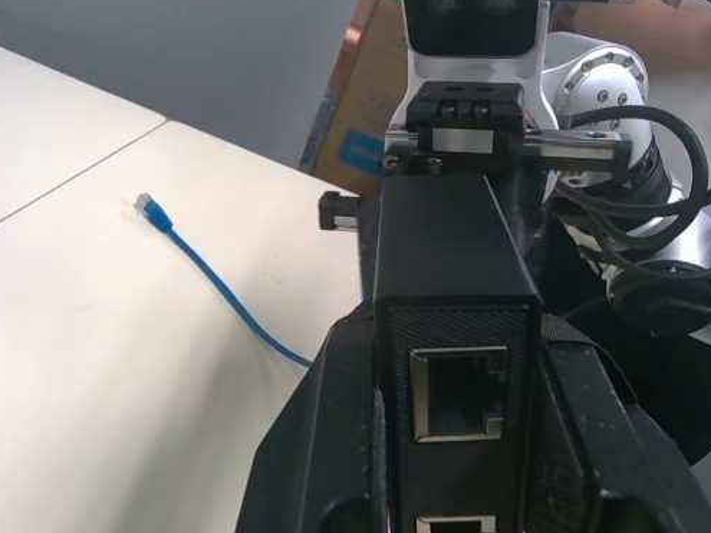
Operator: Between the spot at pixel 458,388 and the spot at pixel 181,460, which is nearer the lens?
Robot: Of the spot at pixel 181,460 and the spot at pixel 458,388, the lower depth value goes to the spot at pixel 458,388.
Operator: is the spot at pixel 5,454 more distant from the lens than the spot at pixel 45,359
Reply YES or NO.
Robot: NO
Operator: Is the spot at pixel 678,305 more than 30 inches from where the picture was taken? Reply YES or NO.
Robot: NO
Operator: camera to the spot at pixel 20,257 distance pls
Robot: Looking through the camera, the spot at pixel 20,257 is about 15.4 inches away.
